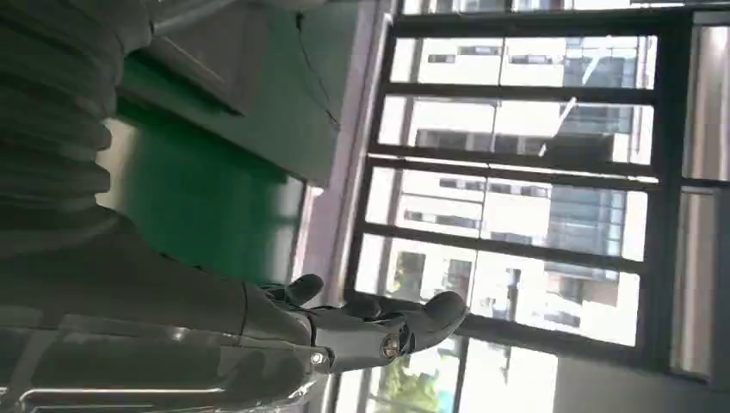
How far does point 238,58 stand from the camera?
0.48 m

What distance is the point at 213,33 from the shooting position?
0.43 meters

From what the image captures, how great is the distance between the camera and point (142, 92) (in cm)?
38.2

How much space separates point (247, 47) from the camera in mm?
493

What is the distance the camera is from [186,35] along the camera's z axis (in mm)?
387

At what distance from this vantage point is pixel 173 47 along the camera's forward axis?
1.225ft

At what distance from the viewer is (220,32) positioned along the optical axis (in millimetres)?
439

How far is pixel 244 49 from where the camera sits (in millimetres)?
488
